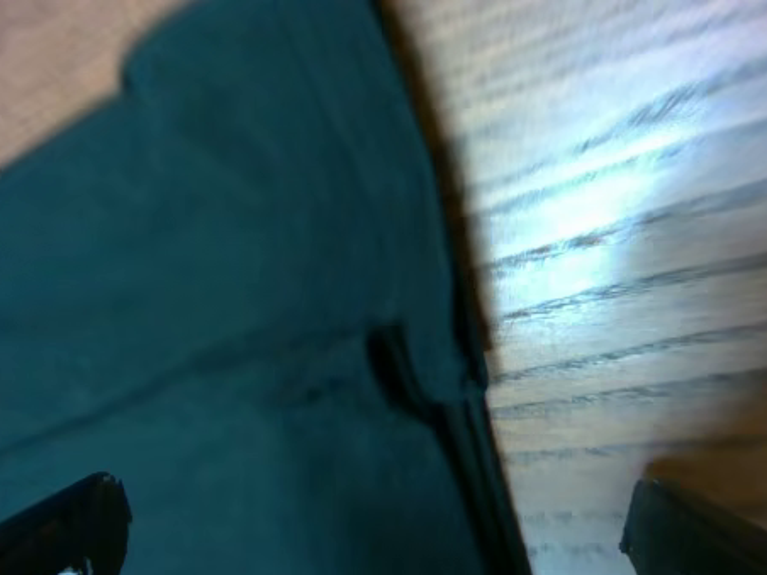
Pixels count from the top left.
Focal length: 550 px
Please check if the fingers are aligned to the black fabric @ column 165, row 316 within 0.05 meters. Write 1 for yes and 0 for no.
0
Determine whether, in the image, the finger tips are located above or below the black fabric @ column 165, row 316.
below
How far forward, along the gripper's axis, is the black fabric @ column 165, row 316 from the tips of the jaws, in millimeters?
75
